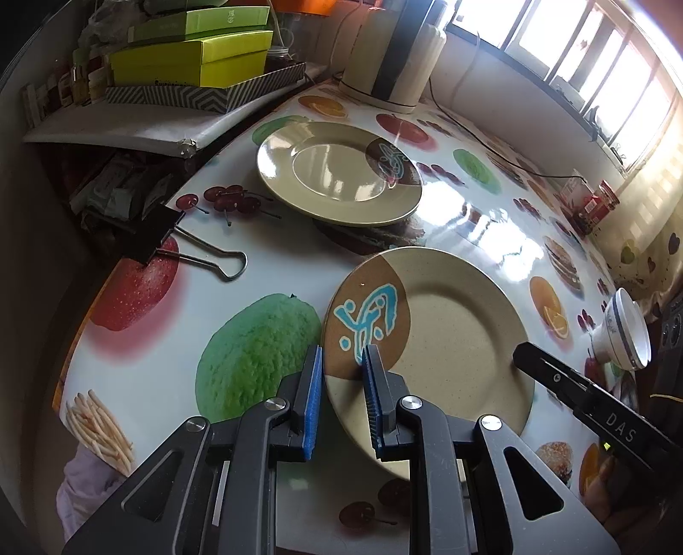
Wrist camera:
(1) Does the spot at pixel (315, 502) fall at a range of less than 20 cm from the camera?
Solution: yes
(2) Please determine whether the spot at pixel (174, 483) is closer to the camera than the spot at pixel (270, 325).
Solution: yes
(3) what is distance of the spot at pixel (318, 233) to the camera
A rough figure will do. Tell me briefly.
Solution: 19 cm, roughly.
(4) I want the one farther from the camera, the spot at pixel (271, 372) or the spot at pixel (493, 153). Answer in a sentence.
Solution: The spot at pixel (493, 153) is deeper.
